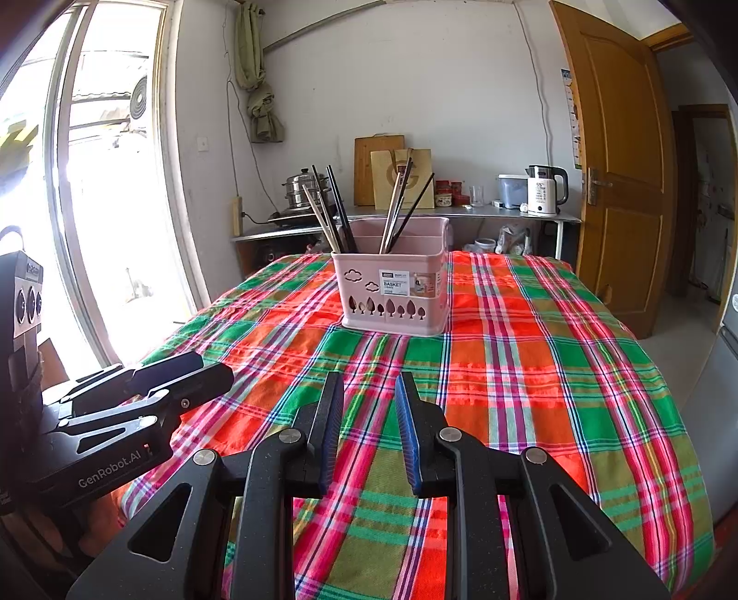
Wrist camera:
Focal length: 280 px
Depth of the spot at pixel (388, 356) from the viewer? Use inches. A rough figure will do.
13 inches.
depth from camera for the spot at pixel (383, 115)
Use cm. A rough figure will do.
143 centimeters.
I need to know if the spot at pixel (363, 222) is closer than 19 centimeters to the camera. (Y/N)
N.
